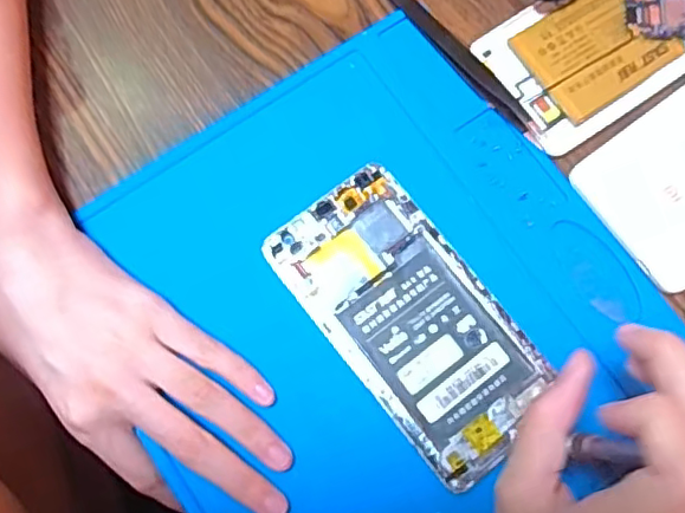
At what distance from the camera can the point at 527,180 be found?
0.327 meters

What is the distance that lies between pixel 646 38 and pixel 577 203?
94mm

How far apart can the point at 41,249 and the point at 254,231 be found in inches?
3.63

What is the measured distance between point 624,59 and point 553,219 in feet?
0.297

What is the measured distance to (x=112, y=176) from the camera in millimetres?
329

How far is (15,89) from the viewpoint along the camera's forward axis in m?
0.309

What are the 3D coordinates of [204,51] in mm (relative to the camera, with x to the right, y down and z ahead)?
(-70, -104, 344)

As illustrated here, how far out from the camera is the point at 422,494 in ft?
0.953

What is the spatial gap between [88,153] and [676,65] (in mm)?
295

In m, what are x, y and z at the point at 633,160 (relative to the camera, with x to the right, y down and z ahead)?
(0.140, -0.046, 0.326)

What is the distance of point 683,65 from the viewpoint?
0.340 metres

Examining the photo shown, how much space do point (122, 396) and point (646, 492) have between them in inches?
7.94

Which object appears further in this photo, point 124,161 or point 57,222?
point 124,161

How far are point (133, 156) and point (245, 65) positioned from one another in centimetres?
7.2

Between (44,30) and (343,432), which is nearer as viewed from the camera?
(343,432)

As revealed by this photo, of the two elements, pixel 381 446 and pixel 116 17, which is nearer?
pixel 381 446

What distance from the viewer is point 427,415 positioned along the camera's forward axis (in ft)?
0.972

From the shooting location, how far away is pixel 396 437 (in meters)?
0.296

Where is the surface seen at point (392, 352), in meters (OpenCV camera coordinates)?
(0.022, 0.043, 0.303)

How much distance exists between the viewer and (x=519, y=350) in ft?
0.991

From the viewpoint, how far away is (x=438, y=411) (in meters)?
0.297
